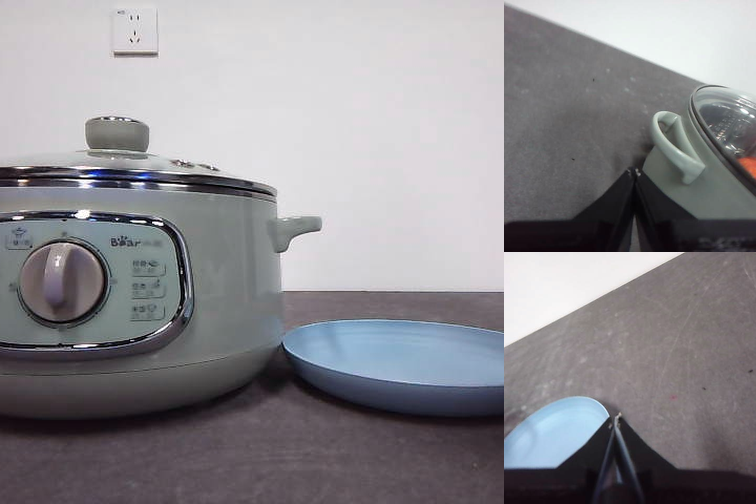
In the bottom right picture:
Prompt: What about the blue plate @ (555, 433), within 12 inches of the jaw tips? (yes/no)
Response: yes

